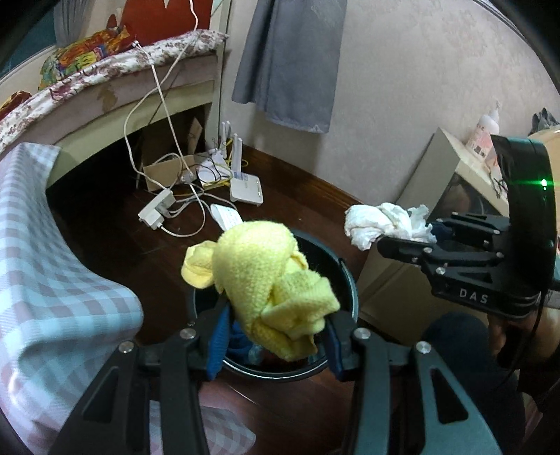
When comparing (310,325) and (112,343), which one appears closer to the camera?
(310,325)

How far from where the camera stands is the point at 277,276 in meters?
0.101

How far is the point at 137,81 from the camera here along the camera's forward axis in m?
0.383

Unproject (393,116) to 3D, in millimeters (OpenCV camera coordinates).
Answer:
(343, -351, 470)

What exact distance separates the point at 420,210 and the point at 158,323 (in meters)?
0.553

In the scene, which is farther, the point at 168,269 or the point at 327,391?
the point at 168,269

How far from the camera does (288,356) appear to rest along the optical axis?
0.313 feet

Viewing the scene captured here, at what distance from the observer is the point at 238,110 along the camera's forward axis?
0.749 metres

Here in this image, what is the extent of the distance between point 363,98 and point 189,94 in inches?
22.80

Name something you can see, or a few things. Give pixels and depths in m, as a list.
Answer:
- yellow cloth (266,287): 0.098 m

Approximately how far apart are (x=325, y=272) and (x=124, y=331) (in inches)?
12.42

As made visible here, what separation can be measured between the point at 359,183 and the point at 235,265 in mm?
692

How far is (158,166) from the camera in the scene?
643mm

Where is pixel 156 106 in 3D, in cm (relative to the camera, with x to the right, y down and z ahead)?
(-36.6, -41.4, 50.2)

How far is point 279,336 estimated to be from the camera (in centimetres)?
9.4

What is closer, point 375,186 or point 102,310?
point 102,310

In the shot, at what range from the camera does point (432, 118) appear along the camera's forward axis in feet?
1.313

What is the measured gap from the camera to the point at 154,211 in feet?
1.932
